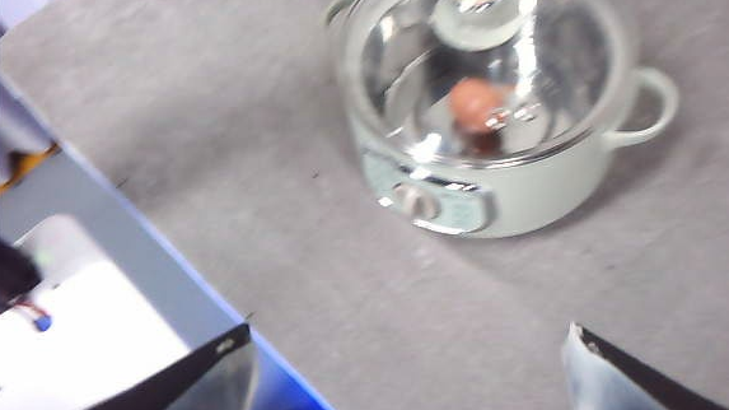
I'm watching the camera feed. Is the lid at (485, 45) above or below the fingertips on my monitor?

Above.

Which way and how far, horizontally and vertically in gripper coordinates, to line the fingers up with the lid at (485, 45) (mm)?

Right: 56mm, then up: 44mm.

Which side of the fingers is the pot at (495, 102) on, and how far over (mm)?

Right: 66mm.

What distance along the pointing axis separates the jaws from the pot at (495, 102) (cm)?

About 33.4cm.

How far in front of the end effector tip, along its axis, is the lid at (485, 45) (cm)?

About 33.2cm.

